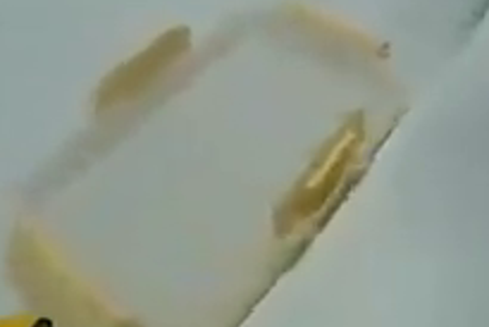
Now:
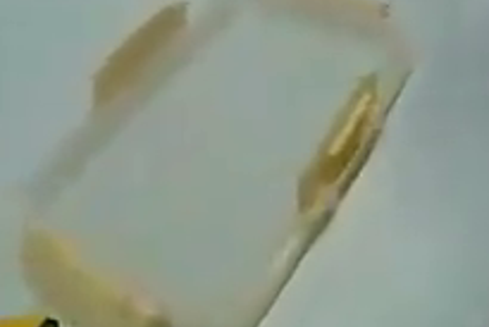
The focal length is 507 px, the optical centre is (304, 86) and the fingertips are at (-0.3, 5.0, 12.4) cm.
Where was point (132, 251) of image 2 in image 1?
[115, 259]
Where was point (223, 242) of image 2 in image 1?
[202, 258]
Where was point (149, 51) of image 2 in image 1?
[152, 69]
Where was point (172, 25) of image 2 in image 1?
[176, 46]
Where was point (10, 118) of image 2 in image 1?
[14, 120]
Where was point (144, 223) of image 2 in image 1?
[129, 233]
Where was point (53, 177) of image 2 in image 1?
[51, 180]
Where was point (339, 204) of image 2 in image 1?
[317, 235]
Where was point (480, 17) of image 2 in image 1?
[485, 61]
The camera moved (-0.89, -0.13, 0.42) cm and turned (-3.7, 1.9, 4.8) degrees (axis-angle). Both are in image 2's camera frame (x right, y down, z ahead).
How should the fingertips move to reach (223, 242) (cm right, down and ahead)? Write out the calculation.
In image 1: (202, 258)
Lens distortion: significant, but it mostly cancels in the depth
Without the rotation = (202, 258) rotated by (3.7, -1.9, -4.8) degrees = (200, 232)
Parallax in x = 200 − 223 = -23 px
Pixels from centre = 200 − 304 = -104 px
Depth = (focal length × move right − pixels from centre × move ahead) / parallax = (507 × (-0.89) − (-104) × 0.42) / (-23) = (-451.23 − (-43.68)) / (-23) = -407.55 / (-23) = 17.7 cm
Right of the camera ≈ -3.0 cm
Down from the camera ≈ 5.7 cm
Offset = (right, down, depth) − fingertips = (-3.0, 5.7, 17.7) − (-0.3, 5.0, 12.4) = (-2.7, 0.7, 5.3) cm
If I closed now, would that point be between the fingertips? no
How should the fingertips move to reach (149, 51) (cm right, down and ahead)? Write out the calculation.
In image 1: (152, 69)
Lens distortion: too large to triangulate
Depth ≈ 21.9 cm
Right of the camera ≈ -7.0 cm
Down from the camera ≈ -1.6 cm
Offset = (right, down, depth) − fingertips = (-7.0, -1.6, 21.9) − (-0.3, 5.0, 12.4) = (-6.7, -6.6, 9.5) cm
If I closed now, would that point be between the fingertips? no
